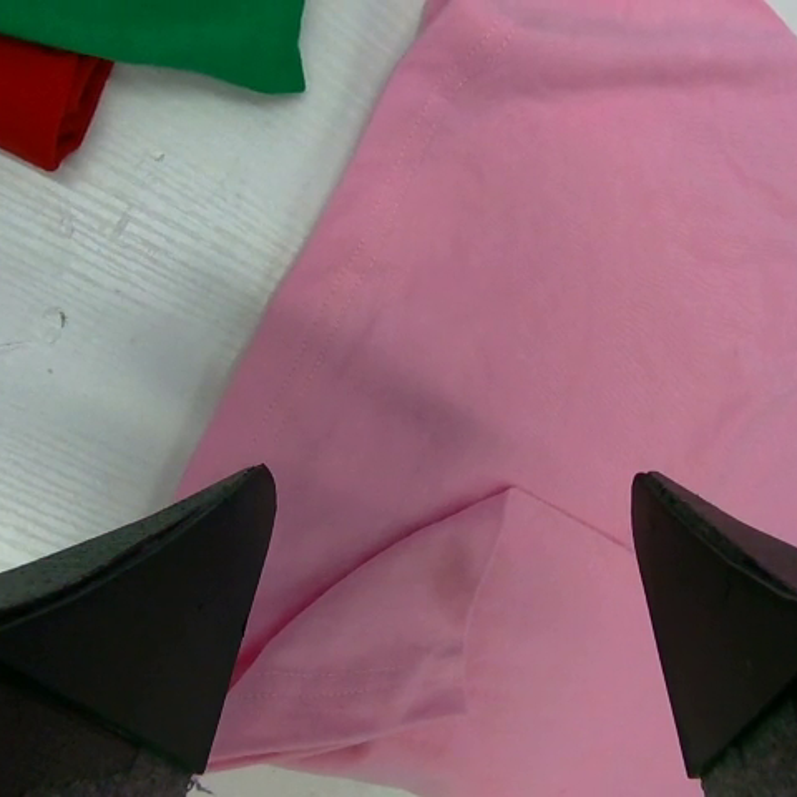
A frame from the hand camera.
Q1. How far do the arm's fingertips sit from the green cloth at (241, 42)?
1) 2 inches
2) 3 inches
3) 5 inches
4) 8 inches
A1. 3) 5 inches

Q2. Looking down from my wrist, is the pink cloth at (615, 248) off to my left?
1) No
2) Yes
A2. 1) No

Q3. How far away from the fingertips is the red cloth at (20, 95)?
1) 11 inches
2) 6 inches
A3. 2) 6 inches

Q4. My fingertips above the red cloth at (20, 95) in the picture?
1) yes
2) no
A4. 2) no

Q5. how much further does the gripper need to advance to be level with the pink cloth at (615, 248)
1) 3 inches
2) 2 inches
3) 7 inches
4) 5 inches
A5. 4) 5 inches

